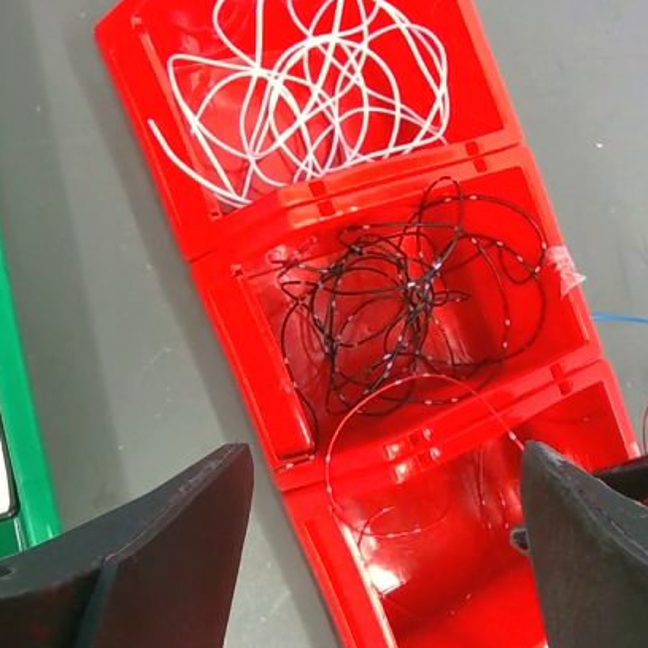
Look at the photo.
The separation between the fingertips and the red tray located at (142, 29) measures 25 cm.
